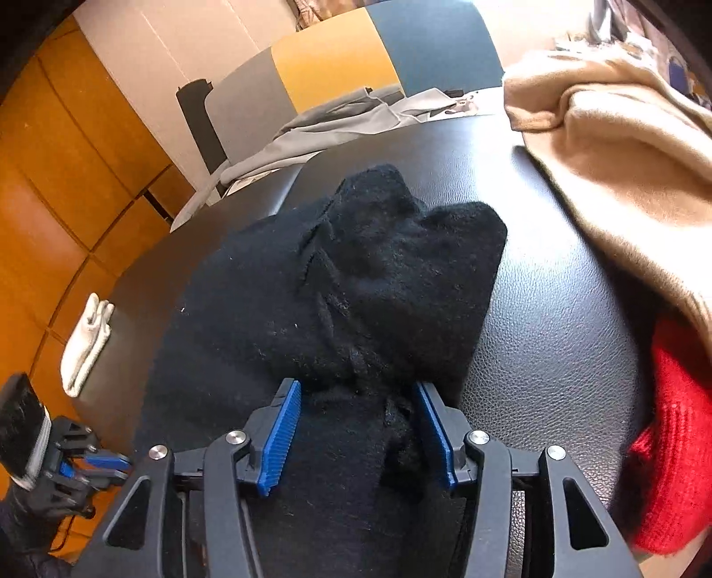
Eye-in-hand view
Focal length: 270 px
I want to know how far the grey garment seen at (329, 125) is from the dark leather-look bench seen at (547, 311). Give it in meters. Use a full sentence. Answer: The dark leather-look bench seen at (547, 311) lies at a distance from the grey garment seen at (329, 125) of about 0.831 m.
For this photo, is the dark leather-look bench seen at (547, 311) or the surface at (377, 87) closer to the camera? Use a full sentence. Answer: Between the dark leather-look bench seen at (547, 311) and the surface at (377, 87), the lens is nearest to the dark leather-look bench seen at (547, 311).
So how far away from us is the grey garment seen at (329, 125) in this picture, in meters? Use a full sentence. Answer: The grey garment seen at (329, 125) is at a depth of 0.702 m.
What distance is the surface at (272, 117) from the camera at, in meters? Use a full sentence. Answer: Measured from the camera, the surface at (272, 117) is 0.808 m away.
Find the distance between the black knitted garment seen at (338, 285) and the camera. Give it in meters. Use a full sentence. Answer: The estimated depth of the black knitted garment seen at (338, 285) from the camera is 0.124 m.
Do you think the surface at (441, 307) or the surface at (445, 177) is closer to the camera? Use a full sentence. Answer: In the comparison between the surface at (441, 307) and the surface at (445, 177), the closer to the camera is the surface at (441, 307).
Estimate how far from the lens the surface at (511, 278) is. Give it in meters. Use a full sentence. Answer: From the look of it, the surface at (511, 278) is 0.161 m from the camera.
